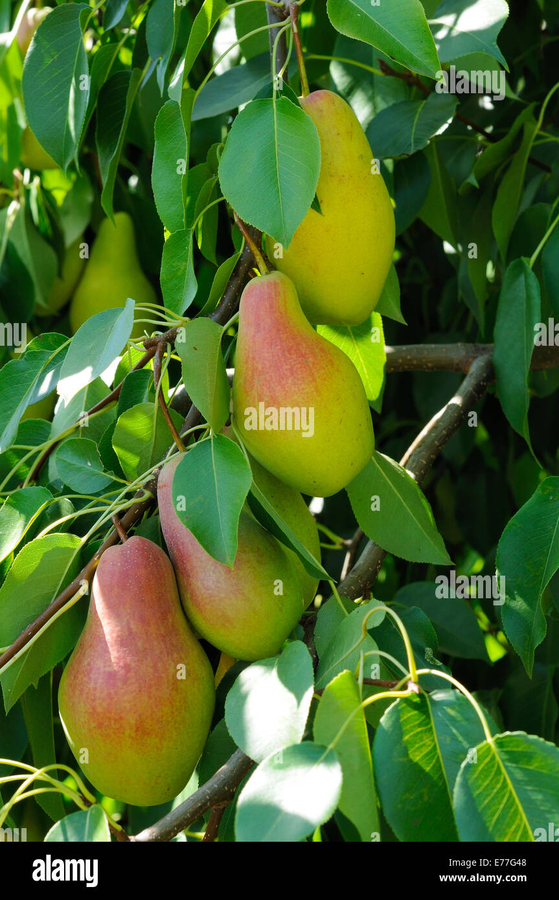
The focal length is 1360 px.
Q1. Tell me if the thick brown branch at x=423, y=463 is farther away than the pear at x=136, y=682.
A: No
B: Yes
A1. B: Yes

Q2. Is the green leaf at x=515, y=341 less than 0.5 m out from the lens?
A: No
B: Yes
A2. A: No

Q3. Depth reading at the yellow pear at x=344, y=224?
A: 0.552 m
B: 0.309 m
A3. A: 0.552 m

Q4. From the camera, how far is the thin twig at x=200, y=800?
A: 1.833 m
B: 0.544 m
C: 0.999 m
D: 0.296 m
A4. B: 0.544 m

